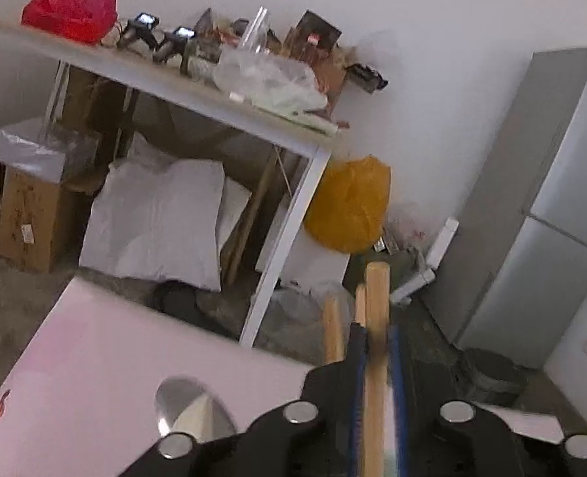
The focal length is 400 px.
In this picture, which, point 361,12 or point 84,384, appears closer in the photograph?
point 84,384

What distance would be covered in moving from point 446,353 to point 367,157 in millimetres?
1005

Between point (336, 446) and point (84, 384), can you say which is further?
point (84, 384)

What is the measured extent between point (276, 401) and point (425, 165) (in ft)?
6.153

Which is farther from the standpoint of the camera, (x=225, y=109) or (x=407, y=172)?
(x=407, y=172)

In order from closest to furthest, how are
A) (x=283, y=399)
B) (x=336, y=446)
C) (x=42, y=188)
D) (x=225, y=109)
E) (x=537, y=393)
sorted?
(x=336, y=446) < (x=283, y=399) < (x=225, y=109) < (x=42, y=188) < (x=537, y=393)

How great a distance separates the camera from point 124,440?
289 mm

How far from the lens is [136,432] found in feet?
0.991

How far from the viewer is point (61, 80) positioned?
1.373 meters

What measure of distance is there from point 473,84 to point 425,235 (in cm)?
88.1

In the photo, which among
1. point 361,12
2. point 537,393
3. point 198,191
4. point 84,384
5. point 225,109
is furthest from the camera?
point 361,12

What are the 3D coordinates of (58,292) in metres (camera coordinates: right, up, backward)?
(-0.750, -0.164, -1.102)

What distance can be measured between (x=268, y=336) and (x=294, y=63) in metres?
0.834

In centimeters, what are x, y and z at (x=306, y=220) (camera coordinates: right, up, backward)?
(5.5, 7.7, -170.0)

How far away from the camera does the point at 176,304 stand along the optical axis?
1339 mm

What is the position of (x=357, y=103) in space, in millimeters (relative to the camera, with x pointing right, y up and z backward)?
(309, 695, -1970)

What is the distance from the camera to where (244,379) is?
16.82 inches

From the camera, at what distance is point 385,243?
1.882 metres

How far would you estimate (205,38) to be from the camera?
1130mm

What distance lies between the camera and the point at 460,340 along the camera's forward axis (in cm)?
172.3

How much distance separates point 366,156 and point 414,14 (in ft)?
2.715

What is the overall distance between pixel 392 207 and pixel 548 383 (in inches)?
51.04

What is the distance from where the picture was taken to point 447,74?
190.5 centimetres
